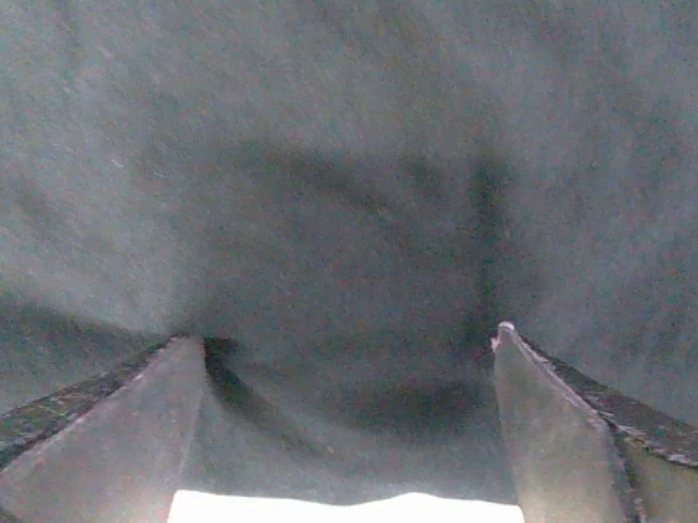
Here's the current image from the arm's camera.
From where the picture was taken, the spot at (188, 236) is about 6 in away.
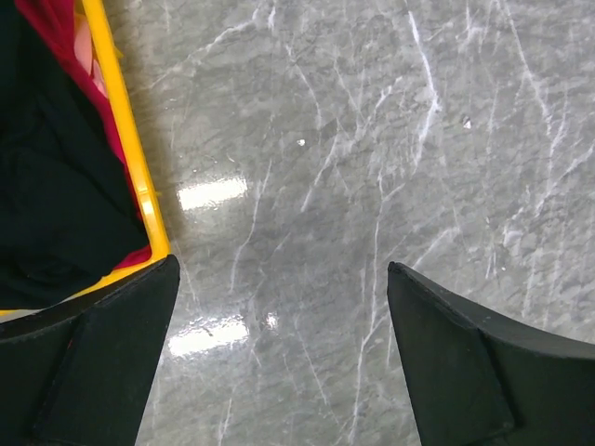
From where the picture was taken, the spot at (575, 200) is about 16 in away.
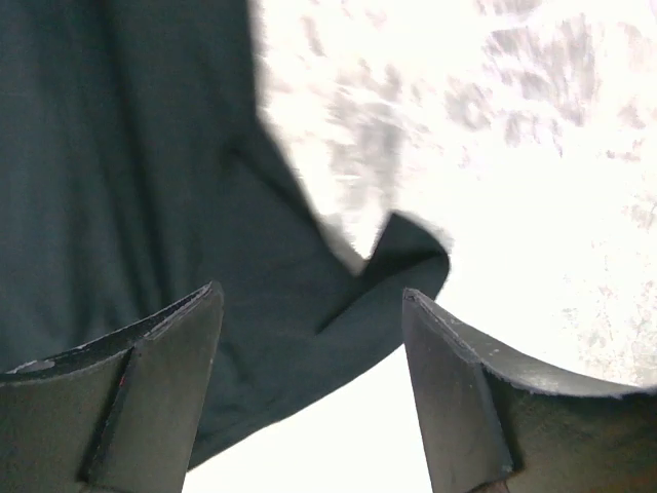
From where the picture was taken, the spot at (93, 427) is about 3 in away.
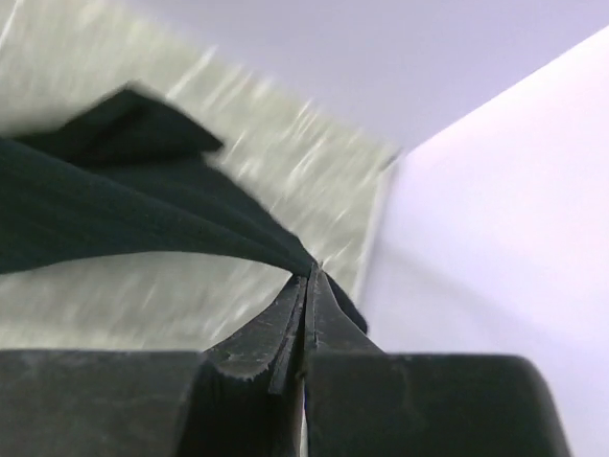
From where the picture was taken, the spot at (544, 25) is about 17 in away.
